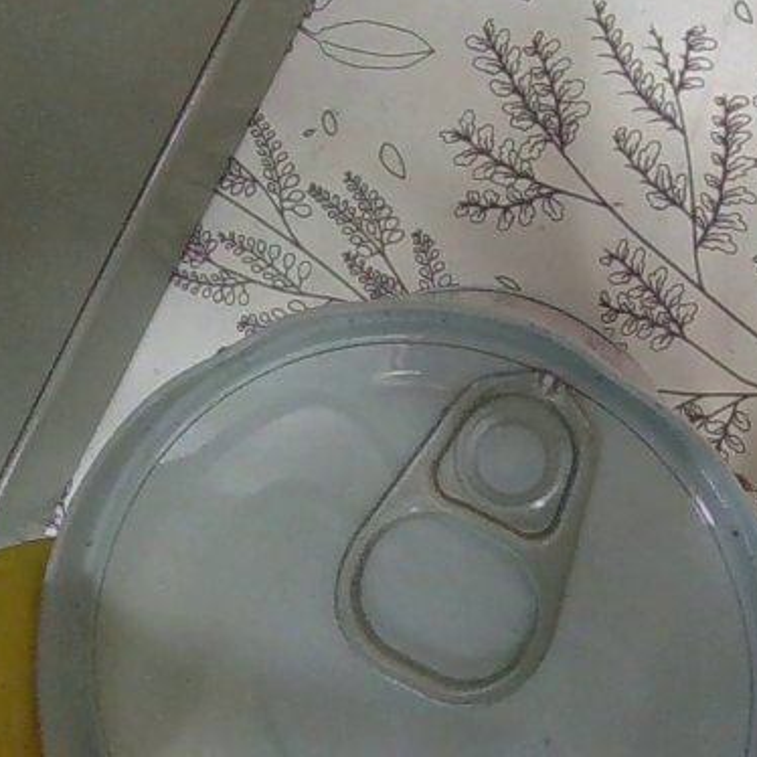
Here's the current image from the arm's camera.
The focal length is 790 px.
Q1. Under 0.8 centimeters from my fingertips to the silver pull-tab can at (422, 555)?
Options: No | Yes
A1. No

